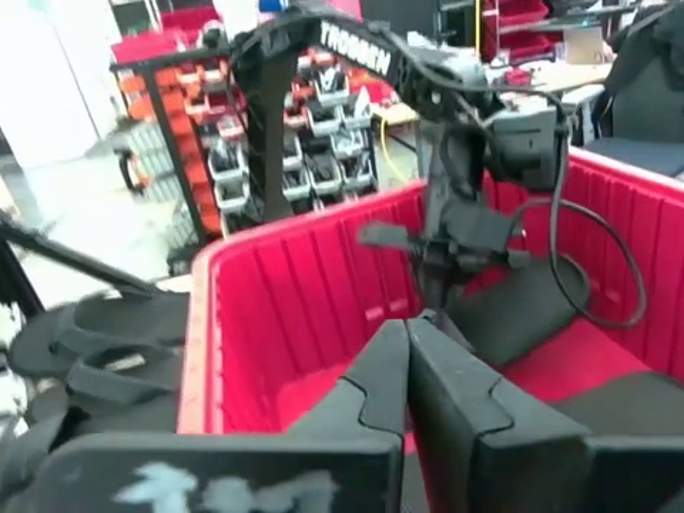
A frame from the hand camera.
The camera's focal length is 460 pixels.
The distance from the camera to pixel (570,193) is 0.52 m.
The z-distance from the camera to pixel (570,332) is 0.54 m.
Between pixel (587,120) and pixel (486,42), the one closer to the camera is pixel (587,120).
